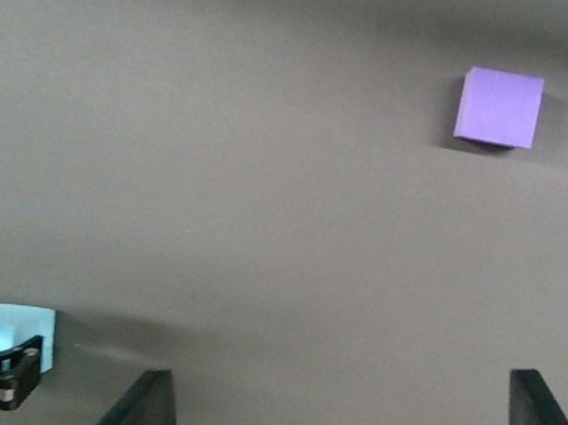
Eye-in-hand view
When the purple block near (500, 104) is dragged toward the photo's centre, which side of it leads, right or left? Left.
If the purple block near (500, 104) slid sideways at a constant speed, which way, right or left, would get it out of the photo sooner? Right.
